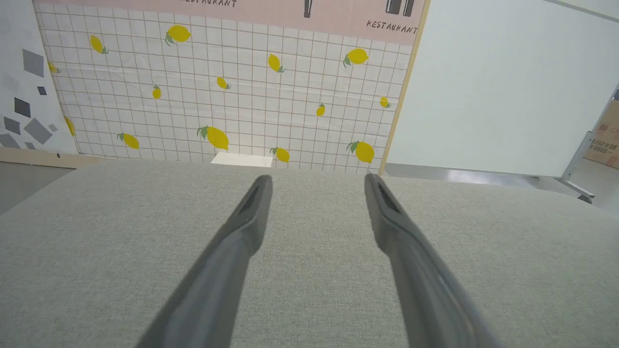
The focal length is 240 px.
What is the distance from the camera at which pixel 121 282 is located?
212mm

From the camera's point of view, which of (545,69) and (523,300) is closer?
(523,300)

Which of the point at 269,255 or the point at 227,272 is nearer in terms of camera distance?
the point at 227,272

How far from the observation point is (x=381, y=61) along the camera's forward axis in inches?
32.76

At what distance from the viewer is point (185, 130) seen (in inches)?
36.52

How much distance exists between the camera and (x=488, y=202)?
0.42 meters

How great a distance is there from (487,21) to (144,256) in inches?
51.27

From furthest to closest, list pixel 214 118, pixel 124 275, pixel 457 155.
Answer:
pixel 457 155, pixel 214 118, pixel 124 275

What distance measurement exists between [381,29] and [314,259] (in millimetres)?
806

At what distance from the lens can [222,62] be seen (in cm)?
81.7

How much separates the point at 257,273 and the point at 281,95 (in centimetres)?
74.0

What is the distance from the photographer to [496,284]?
251 millimetres

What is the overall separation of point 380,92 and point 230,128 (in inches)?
23.08

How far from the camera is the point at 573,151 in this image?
1.23 metres

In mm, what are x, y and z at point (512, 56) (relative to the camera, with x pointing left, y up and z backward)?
(-878, 472, -986)

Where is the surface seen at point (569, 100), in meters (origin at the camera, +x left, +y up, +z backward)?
(-1.272, 0.316, -1.089)

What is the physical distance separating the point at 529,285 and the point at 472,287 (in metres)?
0.07

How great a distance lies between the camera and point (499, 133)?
3.804 ft

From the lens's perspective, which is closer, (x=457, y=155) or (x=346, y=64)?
(x=346, y=64)

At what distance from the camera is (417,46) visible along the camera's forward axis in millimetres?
814

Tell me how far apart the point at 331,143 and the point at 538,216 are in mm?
671

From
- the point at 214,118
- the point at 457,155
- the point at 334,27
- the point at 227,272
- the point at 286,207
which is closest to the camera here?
the point at 227,272

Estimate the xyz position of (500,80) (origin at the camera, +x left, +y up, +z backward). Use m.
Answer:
(-0.861, 0.380, -1.035)
